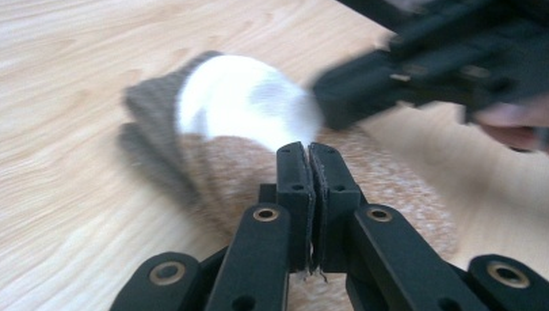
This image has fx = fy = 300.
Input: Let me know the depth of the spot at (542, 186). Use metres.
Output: approx. 0.242 metres
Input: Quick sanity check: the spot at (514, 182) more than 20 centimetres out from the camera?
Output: yep
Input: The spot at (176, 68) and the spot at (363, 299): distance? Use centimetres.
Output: approx. 23.7 centimetres
